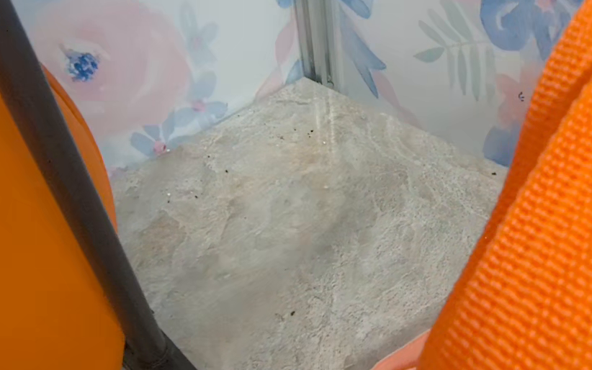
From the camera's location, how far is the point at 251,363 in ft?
1.08

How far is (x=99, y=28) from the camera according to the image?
478mm

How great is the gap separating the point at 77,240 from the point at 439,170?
31.1 centimetres

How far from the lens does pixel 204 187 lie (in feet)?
1.55

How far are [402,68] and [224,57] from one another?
0.20 metres

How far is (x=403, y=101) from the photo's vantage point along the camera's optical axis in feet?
1.96

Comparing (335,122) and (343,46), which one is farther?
(343,46)

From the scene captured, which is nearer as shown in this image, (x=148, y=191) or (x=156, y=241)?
(x=156, y=241)

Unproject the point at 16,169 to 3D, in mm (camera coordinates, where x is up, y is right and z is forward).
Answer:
(5, -114, 244)

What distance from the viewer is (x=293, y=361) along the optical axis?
32.5 cm

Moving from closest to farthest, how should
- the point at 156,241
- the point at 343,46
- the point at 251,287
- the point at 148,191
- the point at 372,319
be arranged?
the point at 372,319 → the point at 251,287 → the point at 156,241 → the point at 148,191 → the point at 343,46

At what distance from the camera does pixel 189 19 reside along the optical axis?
529 millimetres

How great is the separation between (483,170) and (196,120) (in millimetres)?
312

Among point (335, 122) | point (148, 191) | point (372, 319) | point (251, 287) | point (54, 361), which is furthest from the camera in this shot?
point (335, 122)

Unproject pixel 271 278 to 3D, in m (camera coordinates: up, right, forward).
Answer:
(-0.068, -0.015, 0.381)

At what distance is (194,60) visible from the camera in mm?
547

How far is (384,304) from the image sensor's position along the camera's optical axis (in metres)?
0.35

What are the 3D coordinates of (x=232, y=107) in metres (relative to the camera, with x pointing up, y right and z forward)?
(0.081, -0.064, 0.597)

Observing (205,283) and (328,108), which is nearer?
(205,283)

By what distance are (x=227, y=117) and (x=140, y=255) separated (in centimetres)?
21.4

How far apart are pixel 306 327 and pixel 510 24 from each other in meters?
0.33

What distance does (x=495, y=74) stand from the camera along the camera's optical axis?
18.85 inches

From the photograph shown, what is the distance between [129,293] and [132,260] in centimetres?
14.1
